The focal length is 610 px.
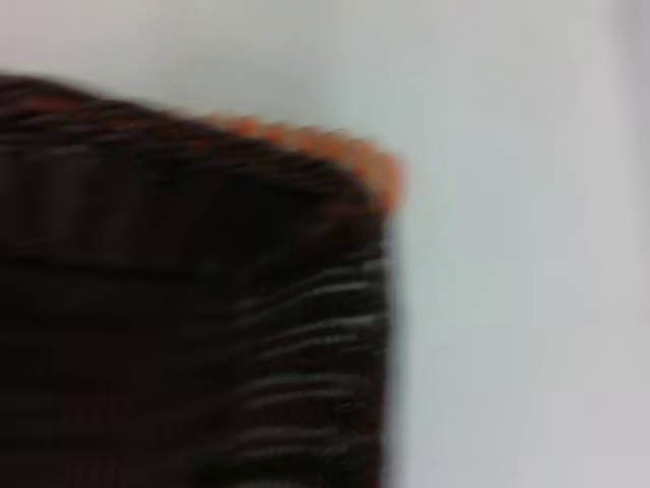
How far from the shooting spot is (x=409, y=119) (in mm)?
391

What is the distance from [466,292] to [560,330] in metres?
0.084

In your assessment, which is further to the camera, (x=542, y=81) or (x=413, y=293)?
(x=542, y=81)

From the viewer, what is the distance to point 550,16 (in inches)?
18.96

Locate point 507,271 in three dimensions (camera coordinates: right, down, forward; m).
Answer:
(0.118, 0.018, 0.414)

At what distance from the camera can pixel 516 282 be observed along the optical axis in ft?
1.365

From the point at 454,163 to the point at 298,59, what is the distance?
122 mm

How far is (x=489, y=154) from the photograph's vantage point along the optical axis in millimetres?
421

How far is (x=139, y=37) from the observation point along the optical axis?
1.052ft

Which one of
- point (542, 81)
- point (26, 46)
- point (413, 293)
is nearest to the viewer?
point (26, 46)

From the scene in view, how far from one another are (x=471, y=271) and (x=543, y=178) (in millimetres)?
101

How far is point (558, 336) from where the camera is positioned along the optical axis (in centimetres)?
42.7

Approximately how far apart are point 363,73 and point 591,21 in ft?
0.803

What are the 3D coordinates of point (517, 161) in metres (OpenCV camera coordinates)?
(0.130, -0.059, 0.434)

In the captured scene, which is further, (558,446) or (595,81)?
(595,81)

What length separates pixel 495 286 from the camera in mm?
407

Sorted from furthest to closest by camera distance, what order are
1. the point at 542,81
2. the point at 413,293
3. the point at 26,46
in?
the point at 542,81
the point at 413,293
the point at 26,46

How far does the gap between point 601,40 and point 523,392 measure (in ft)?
0.993

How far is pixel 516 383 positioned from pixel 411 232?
0.121 m

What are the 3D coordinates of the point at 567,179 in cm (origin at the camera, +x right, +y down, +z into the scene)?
(17.5, -4.9, 45.9)

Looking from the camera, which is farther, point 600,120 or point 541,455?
point 600,120

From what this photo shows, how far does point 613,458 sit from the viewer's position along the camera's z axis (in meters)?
0.429

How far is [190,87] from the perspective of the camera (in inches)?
12.94
